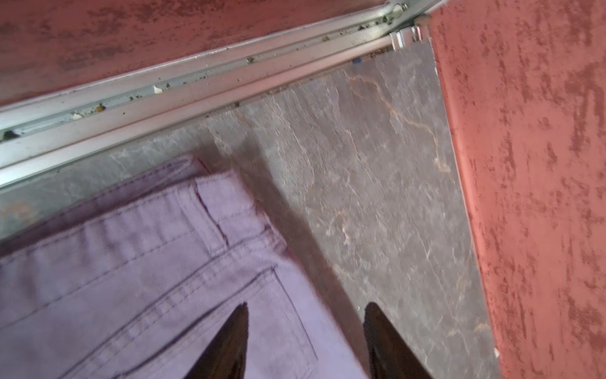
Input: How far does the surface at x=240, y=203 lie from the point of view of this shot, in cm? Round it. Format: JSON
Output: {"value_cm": 20}
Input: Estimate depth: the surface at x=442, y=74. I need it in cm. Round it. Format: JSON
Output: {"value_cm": 31}
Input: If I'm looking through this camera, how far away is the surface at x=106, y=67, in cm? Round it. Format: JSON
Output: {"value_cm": 18}
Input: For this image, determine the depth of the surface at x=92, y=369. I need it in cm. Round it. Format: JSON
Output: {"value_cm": 16}
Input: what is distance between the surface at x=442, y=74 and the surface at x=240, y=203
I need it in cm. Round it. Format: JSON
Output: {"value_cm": 31}
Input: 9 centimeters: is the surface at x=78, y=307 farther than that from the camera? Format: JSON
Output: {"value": true}
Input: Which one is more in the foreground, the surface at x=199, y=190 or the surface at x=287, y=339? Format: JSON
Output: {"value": "surface at x=199, y=190"}
